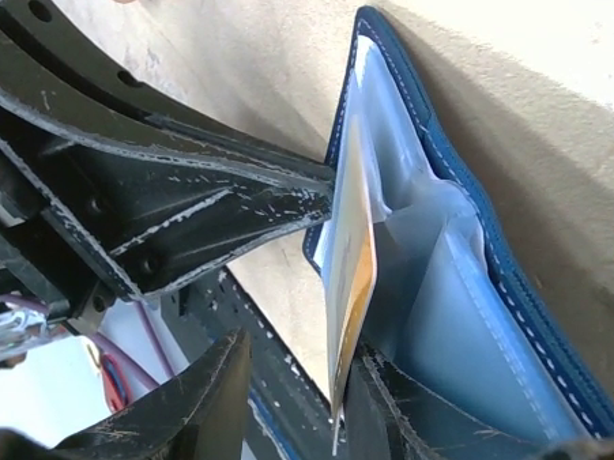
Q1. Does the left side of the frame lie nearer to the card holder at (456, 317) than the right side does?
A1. no

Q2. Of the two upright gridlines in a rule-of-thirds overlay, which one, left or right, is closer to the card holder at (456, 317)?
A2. right

